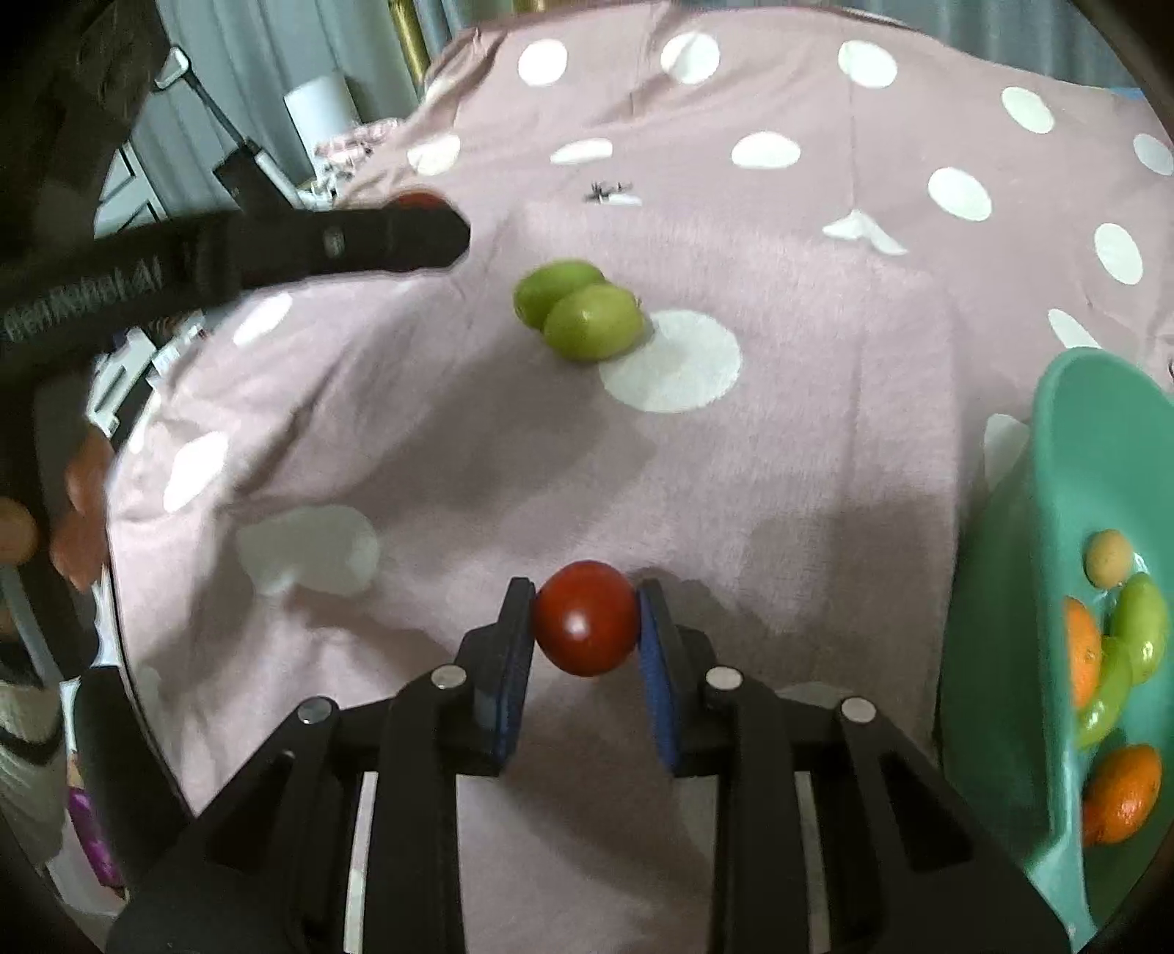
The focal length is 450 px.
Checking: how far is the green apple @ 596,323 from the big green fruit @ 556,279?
1.6 in
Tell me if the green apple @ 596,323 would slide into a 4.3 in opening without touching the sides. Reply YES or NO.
YES
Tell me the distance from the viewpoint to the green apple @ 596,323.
7.6 in
